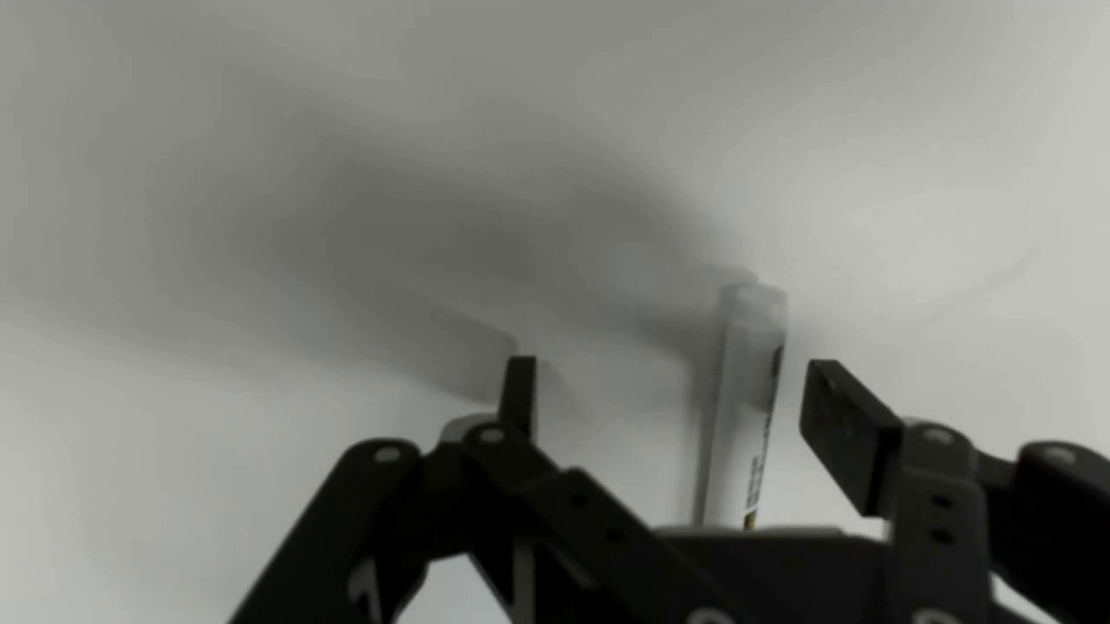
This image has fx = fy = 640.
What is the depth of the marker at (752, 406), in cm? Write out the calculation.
True span ≈ 1.6 cm
Opposite edges: (716, 402), (773, 409)
Span in pixels = √((773 − 716)² + (409 − 402)²) = 57 px
Depth = focal length × true span ÷ span in pixels = 640 × 1.6 ÷ 57 = 18.0 cm
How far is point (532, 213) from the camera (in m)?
0.154
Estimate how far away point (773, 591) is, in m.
0.085
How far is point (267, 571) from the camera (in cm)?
8.7
